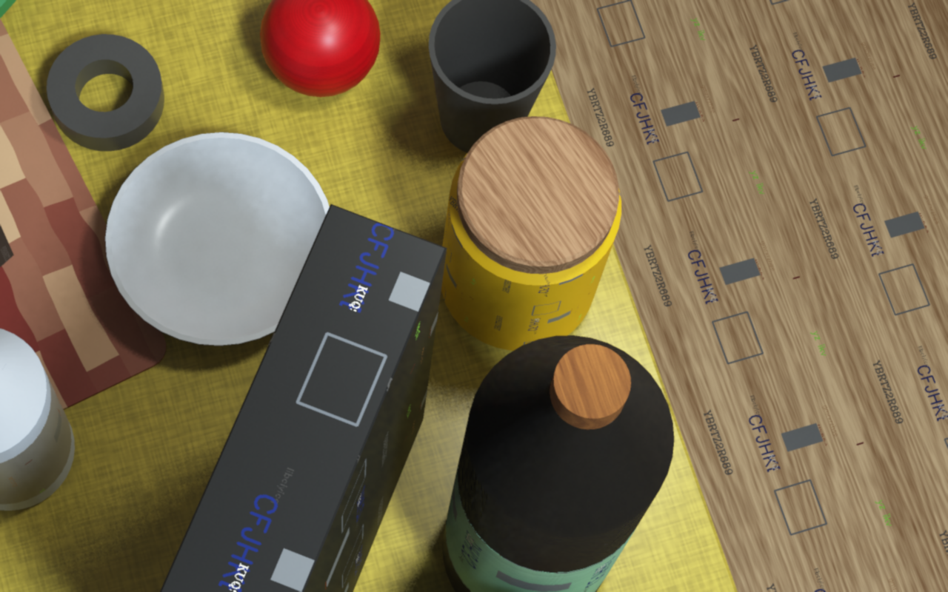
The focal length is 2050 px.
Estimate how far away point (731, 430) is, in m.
2.103
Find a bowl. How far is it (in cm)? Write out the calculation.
Pixel: (213, 236)
Edges: (164, 332), (251, 136)
Apparent span = √((251 − 164)² + (332 − 136)²) = 214 px
Physical span ≈ 12.0 cm
Distance = focal length × physical span ÷ apparent span = 2050 × 12.0 ÷ 214 = 115.0 cm
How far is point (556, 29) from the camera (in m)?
2.239
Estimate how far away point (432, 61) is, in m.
1.074
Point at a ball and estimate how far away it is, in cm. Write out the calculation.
Pixel: (320, 44)
Edges: (261, 48), (378, 48)
Apparent span = 378 − 261 = 117 px
Physical span ≈ 6.4 cm
Distance = focal length × physical span ÷ apparent span = 2050 × 6.4 ÷ 117 = 112.1 cm
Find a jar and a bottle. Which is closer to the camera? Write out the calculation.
Jar: at (529, 231), depth ≈ 100.2 cm
Bottle: at (555, 468), depth ≈ 82.8 cm
Compare the depths: 82.8 < 100.2
Closer to the camera: bottle
